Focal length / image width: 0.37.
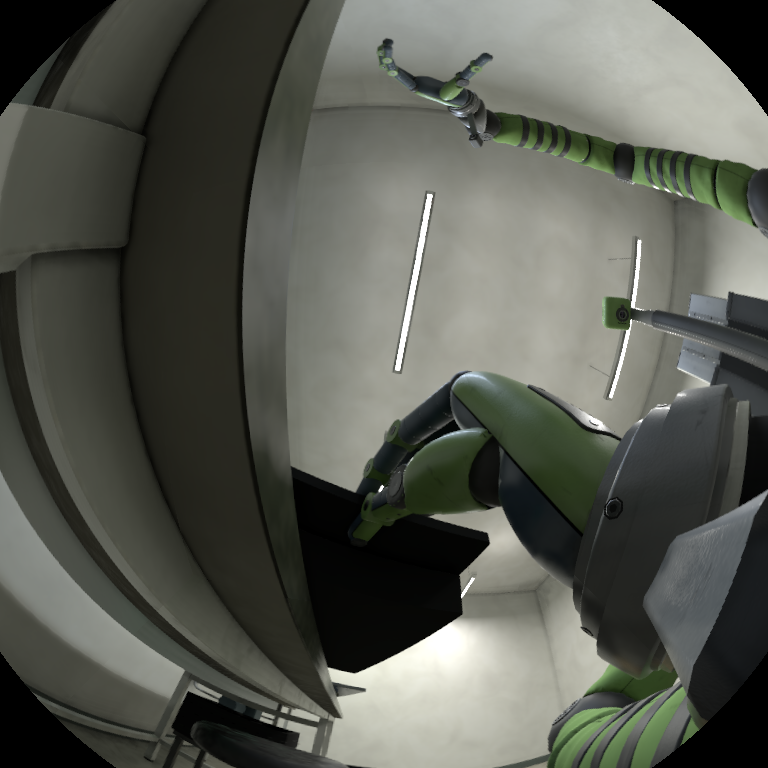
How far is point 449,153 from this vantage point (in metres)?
1.528

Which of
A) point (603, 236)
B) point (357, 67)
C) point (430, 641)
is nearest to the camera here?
point (357, 67)

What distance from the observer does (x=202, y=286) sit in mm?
59

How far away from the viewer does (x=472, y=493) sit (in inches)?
3.15

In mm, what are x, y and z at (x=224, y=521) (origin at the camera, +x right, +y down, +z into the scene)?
(-62, 54, 89)

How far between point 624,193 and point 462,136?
58.33 inches

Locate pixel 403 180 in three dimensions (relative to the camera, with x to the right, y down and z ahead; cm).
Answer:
(13.9, -144.8, 164.4)

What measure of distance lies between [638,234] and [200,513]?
9.749ft

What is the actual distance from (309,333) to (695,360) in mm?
2200

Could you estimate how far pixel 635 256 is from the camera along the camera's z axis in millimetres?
1270

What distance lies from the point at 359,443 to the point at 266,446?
2350mm

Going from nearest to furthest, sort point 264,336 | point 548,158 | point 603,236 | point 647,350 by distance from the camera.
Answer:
point 264,336
point 548,158
point 603,236
point 647,350

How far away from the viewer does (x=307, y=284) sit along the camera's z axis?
197.2 centimetres

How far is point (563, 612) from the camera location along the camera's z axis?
2.193 meters

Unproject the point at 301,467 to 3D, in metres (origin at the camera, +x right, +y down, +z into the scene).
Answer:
(-0.789, 0.799, 2.542)

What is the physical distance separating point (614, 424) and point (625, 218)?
1.890 meters

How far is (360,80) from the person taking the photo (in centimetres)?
109.6

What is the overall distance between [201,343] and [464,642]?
4069 mm

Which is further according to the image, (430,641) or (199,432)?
(430,641)

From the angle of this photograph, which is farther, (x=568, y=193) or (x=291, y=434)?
(x=291, y=434)

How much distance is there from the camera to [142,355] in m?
0.068

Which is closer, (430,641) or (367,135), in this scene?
(367,135)

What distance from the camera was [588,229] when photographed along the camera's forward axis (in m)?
1.565
